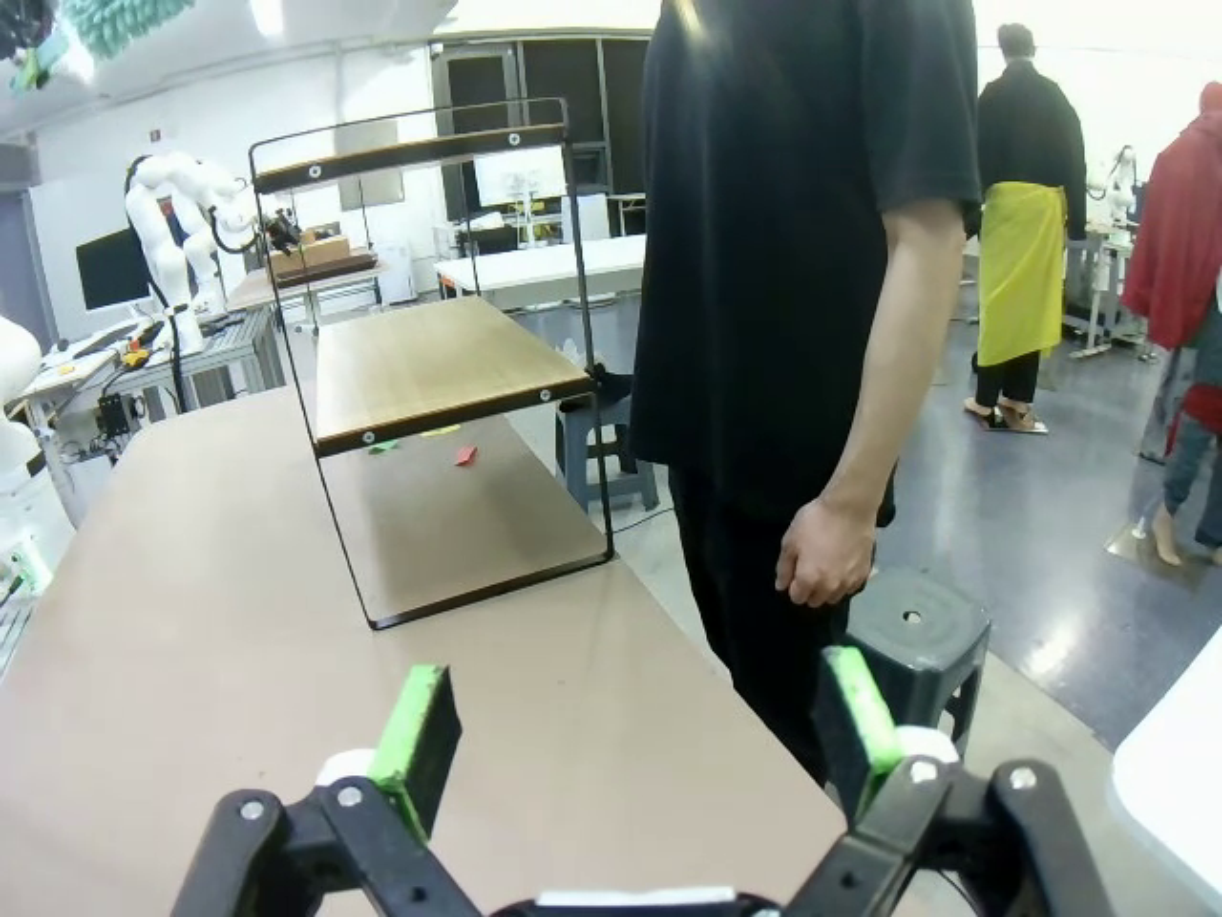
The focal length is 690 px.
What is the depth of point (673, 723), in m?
0.408
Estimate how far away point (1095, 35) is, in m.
3.985
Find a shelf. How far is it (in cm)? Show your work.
Position in the image: (428, 362)
Edges: (315, 392), (540, 339)
Size in the image = √((540 - 315)² + (392 - 339)²) = 231 px
True size ≈ 20.4 cm
Distance = focal length × true size / size in the image = 690 × 20.4 / 231 = 60.9 cm
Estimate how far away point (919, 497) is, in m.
2.418
